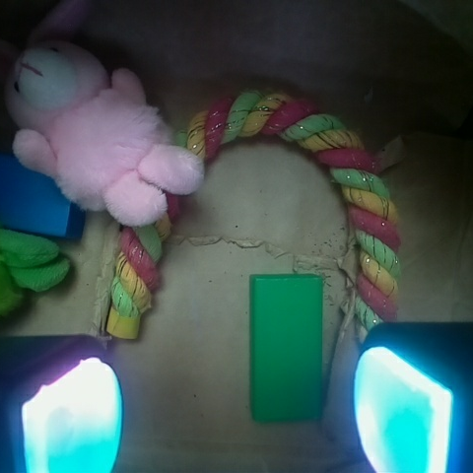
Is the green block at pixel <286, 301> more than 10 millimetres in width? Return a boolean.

true

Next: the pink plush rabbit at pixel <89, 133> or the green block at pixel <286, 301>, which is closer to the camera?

That's the pink plush rabbit.

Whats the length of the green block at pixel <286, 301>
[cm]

That's around 6.3 centimetres.

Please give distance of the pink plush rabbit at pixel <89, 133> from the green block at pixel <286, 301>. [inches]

roughly 4.0 inches

